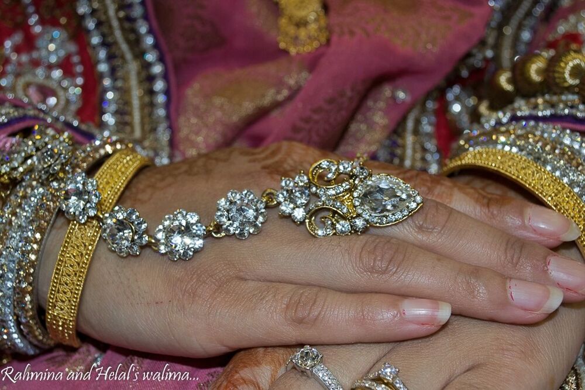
The depth of the gold spiral ornament located at 530,74 is 33.5 cm.
The crystal bangle located at 38,240 sits 28.4 cm from the camera.
The depth of the spot at pixel 457,29 is 34.8 cm.
From the gold filigree scrollwork located at 346,199 to the crystal bangle located at 38,240 it is 9.4 cm.
The gold bangle located at 85,247 appears at a camera distance of 28.3 cm.
The gold filigree scrollwork located at 346,199 has a depth from the camera of 28.0 cm.
Of the pair the spot at pixel 445,92 and the spot at pixel 365,276, the one farther out is the spot at pixel 445,92.
The distance from the camera to the spot at pixel 398,299 comes out to 26.8 cm.
